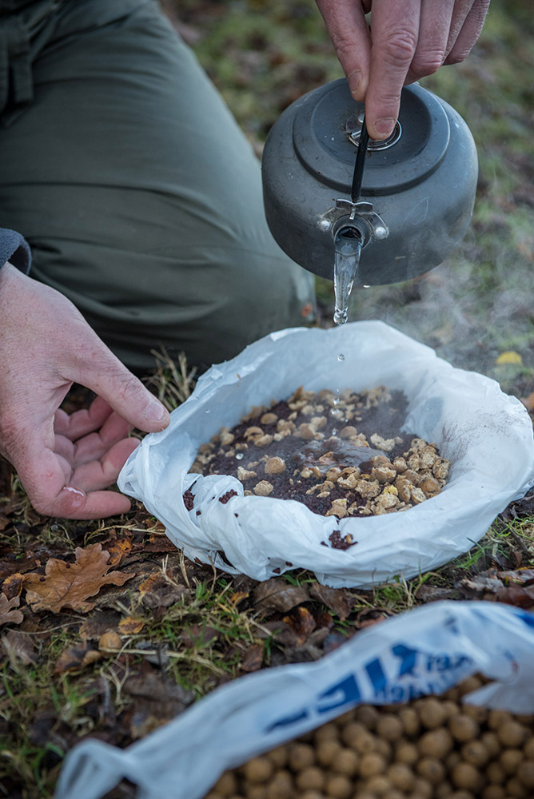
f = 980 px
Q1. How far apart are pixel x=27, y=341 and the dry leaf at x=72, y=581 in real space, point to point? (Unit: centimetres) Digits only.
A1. 17.7

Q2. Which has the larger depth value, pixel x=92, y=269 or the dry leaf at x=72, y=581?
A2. pixel x=92, y=269

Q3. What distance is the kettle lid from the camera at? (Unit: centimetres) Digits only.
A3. 69.2

